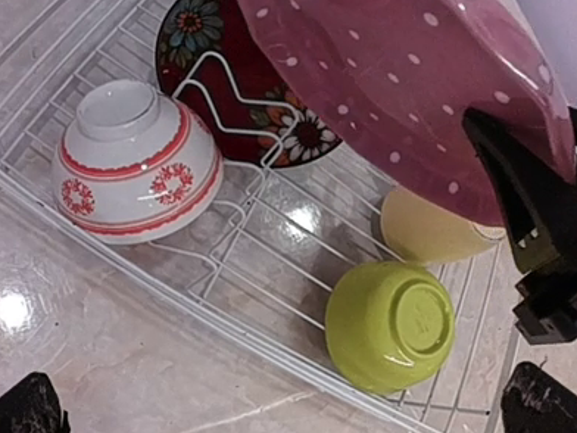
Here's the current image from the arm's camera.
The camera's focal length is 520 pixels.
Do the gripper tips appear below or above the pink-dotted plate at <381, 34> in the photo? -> Below
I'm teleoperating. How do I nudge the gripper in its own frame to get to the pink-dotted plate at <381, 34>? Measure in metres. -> right by 0.046, up by 0.034, forward by 0.154
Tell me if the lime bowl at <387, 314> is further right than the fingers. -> Yes
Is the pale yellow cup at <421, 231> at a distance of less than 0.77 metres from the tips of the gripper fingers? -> Yes
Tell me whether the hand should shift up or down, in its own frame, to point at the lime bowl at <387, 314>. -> down
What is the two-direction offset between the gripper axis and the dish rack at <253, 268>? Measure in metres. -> left by 0.016, down by 0.178
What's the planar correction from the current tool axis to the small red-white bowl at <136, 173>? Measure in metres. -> left by 0.075, down by 0.048
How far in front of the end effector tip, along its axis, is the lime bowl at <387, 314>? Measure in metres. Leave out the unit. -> 0.203
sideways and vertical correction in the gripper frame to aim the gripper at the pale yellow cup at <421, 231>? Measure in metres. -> right by 0.119, down by 0.153
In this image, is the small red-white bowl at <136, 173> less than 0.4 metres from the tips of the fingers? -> Yes
